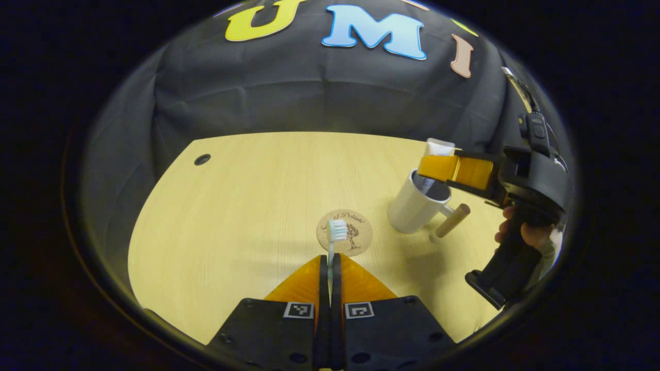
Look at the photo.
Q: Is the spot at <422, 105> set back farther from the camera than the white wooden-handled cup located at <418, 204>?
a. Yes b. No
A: a
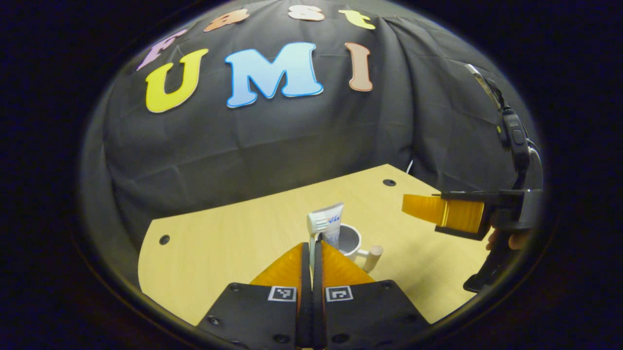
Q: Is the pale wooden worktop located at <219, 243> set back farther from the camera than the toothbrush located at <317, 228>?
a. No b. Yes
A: b
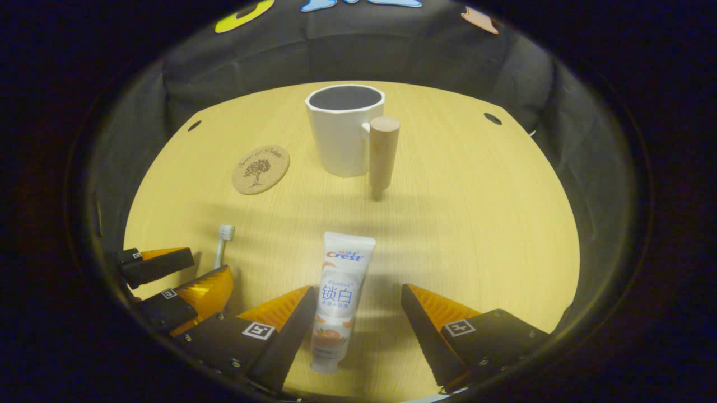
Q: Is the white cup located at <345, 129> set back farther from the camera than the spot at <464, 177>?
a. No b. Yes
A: a
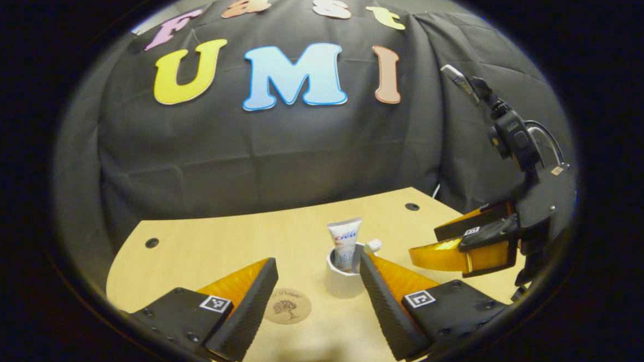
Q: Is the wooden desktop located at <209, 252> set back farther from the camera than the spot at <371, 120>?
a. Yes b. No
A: b
